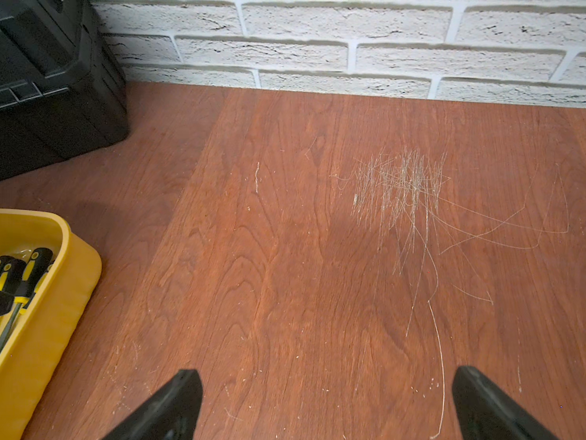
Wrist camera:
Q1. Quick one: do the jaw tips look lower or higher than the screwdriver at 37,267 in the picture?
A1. lower

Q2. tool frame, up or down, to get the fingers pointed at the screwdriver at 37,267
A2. down

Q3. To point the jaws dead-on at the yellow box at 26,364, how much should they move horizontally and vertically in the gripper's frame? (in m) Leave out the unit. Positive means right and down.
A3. (-0.260, 0.107)

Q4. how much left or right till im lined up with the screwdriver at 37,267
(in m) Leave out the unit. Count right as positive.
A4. -0.312

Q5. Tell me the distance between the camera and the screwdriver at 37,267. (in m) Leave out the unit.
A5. 0.282

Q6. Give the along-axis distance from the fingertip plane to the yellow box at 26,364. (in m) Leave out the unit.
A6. 0.091

